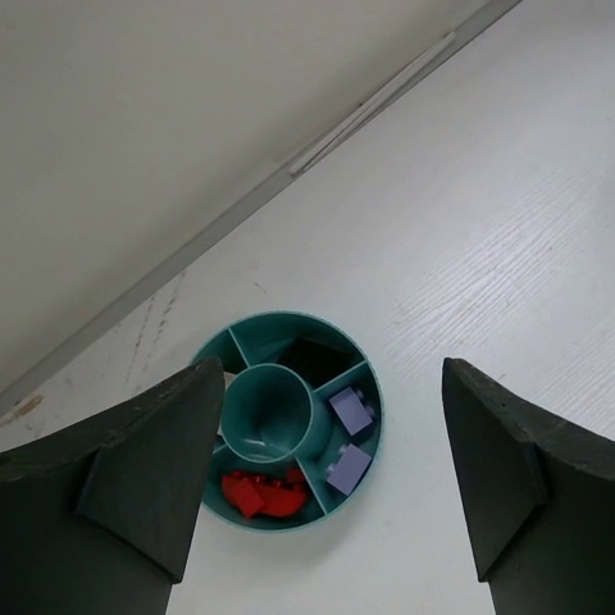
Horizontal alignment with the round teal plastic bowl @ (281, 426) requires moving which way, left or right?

Left

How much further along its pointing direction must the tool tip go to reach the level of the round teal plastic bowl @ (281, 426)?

10.7 cm

